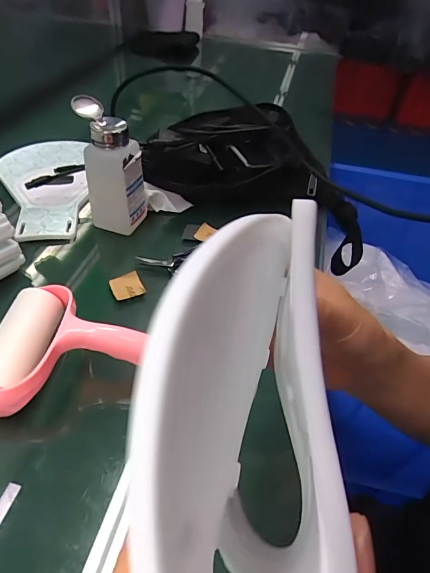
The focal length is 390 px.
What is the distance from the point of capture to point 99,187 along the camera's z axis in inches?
17.98

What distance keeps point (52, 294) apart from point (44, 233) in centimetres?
14.2

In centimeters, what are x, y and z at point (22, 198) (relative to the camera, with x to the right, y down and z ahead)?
(-25.8, -11.8, 52.1)

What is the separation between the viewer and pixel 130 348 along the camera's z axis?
320 mm

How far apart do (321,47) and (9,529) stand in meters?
2.637

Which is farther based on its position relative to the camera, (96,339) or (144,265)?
(144,265)

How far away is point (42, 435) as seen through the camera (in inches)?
13.35

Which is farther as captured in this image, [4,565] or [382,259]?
[4,565]

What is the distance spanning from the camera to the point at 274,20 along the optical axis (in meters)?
2.381

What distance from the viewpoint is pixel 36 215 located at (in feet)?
1.631

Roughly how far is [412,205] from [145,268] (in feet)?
1.939

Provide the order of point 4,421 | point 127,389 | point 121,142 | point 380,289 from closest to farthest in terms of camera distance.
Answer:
point 4,421, point 127,389, point 121,142, point 380,289

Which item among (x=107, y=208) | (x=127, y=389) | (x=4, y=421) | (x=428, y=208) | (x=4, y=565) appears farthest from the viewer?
(x=4, y=565)

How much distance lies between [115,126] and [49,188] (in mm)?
178

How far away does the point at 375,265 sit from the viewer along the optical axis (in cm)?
76.1

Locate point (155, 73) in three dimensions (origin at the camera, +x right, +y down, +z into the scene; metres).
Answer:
(-0.183, -0.657, 1.202)

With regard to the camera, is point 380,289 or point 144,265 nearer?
point 144,265

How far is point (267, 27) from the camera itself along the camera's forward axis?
241.0 centimetres

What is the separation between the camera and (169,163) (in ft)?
1.699

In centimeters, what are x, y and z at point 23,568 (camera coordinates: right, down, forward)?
(-57.1, 84.0, 116.0)

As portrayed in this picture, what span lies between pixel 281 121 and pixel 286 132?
0.018 meters

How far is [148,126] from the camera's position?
54.19 inches

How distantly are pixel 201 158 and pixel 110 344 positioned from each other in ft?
1.048
